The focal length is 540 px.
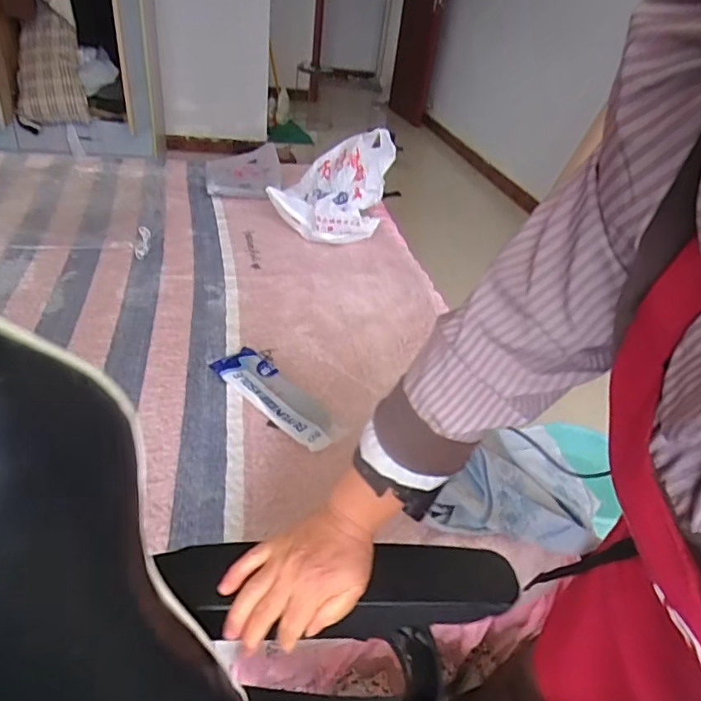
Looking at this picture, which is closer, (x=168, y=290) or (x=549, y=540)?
(x=549, y=540)

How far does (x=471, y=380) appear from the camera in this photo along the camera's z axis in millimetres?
408

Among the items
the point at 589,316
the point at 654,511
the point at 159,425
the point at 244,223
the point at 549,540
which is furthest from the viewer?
the point at 244,223

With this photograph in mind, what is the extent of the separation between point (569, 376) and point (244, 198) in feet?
5.727

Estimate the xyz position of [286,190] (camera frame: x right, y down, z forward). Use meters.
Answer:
(-0.201, -0.504, 1.692)

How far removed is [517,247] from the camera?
0.351 meters

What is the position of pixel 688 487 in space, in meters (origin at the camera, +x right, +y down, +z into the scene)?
(0.148, 0.060, 0.236)

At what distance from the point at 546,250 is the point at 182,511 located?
26.42 inches

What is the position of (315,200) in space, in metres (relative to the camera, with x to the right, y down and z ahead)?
(-0.114, -0.489, 1.752)

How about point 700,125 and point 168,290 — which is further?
point 168,290

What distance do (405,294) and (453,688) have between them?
2.859 ft

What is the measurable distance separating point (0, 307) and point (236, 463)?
740mm

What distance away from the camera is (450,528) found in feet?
2.629

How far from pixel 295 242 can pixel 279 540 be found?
131.6 cm

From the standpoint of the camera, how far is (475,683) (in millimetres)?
960

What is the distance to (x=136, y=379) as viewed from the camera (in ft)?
3.396

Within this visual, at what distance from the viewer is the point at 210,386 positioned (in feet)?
3.443

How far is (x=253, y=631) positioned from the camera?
439 millimetres

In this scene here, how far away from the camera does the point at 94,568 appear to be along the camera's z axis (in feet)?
1.024

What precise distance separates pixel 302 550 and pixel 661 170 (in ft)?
1.256

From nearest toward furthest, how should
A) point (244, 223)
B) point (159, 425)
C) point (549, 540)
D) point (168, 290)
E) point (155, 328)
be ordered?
point (549, 540) → point (159, 425) → point (155, 328) → point (168, 290) → point (244, 223)

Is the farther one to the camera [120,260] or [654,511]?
[120,260]

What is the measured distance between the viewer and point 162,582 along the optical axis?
1.278 feet
